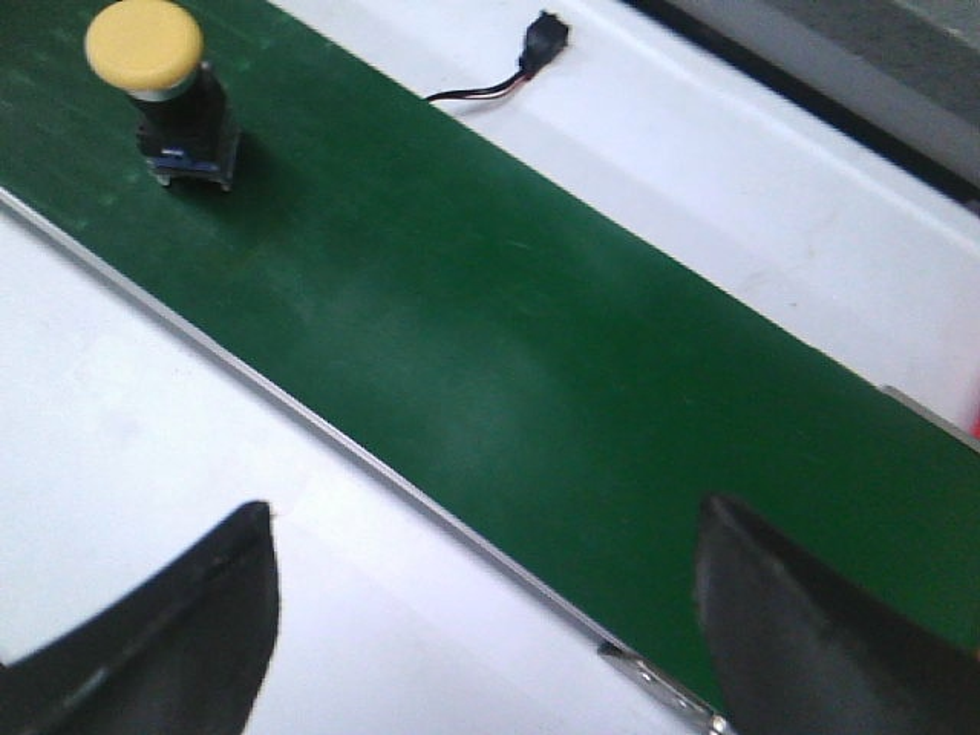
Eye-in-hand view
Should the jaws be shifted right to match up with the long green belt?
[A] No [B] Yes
B
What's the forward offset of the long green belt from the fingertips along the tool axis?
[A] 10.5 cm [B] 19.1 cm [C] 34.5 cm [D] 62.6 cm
B
